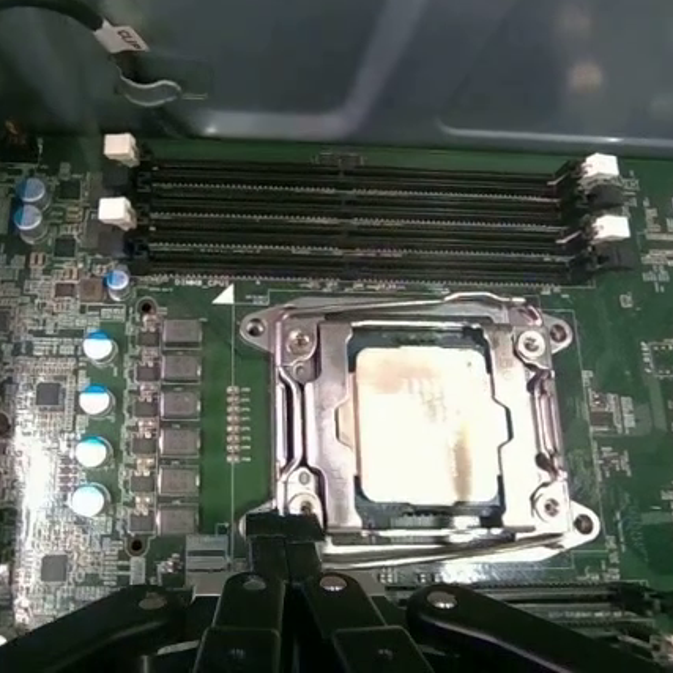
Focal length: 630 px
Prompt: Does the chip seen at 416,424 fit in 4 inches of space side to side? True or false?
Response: True

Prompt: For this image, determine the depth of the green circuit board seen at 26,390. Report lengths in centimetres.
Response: Approximately 17.8 centimetres

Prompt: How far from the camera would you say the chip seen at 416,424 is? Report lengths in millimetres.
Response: Approximately 176 millimetres

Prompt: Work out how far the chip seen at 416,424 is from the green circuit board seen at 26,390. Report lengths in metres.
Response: Approximately 0.112 metres

